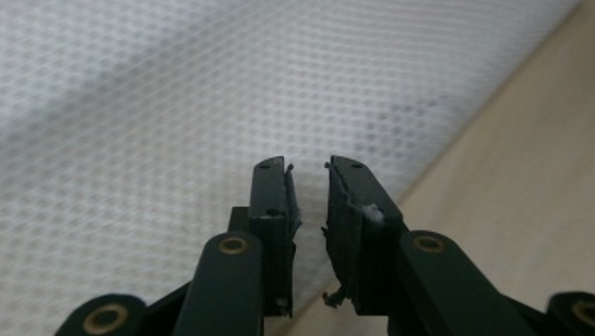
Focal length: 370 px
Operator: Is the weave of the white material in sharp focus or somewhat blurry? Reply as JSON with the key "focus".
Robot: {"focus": "somewhat blurry"}
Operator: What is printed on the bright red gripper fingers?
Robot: The gripper fingers are black, not bright red, and no print is visible on them.
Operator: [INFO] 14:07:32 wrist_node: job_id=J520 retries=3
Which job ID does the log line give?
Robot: J520
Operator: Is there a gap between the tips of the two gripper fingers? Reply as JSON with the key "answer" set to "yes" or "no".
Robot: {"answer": "yes"}
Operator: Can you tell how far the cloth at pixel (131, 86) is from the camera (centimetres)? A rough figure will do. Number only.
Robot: 14
